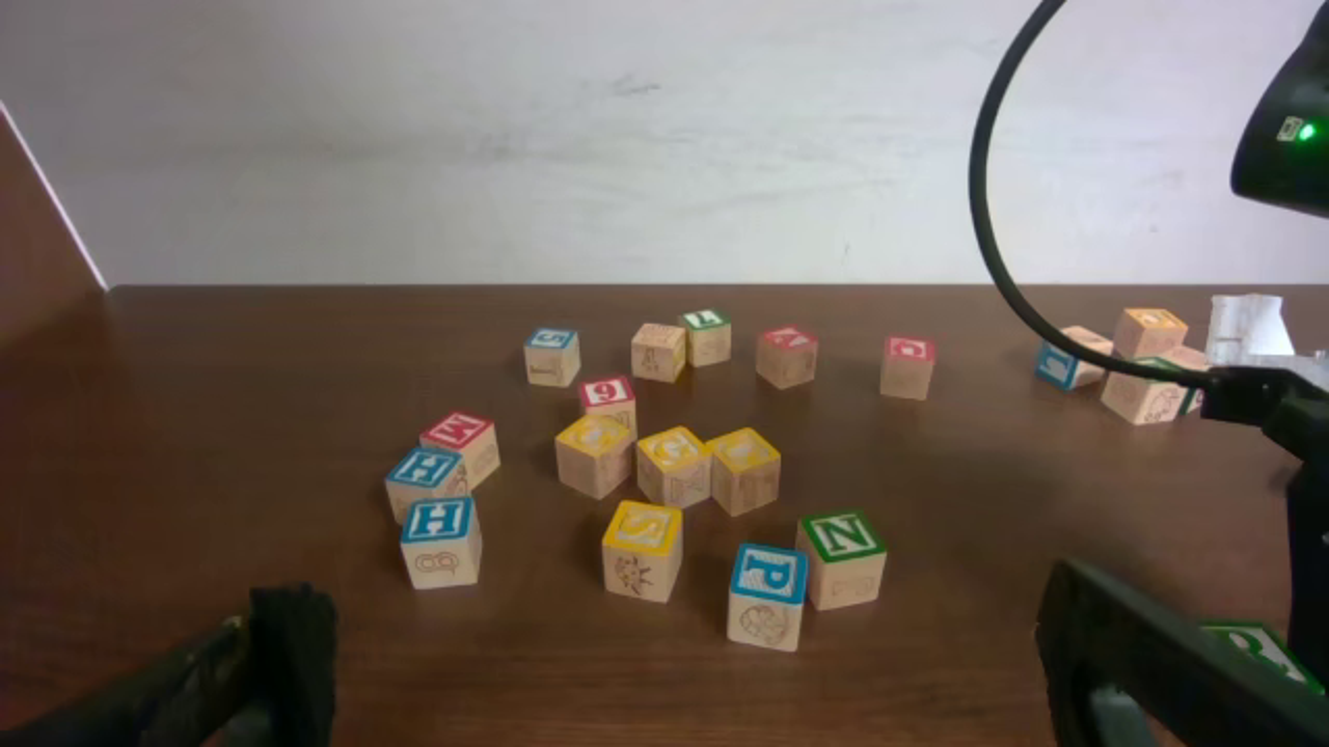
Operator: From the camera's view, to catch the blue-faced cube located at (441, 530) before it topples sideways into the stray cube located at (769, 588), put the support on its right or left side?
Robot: Right.
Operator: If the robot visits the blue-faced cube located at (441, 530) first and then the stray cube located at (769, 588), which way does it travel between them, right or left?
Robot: Right.
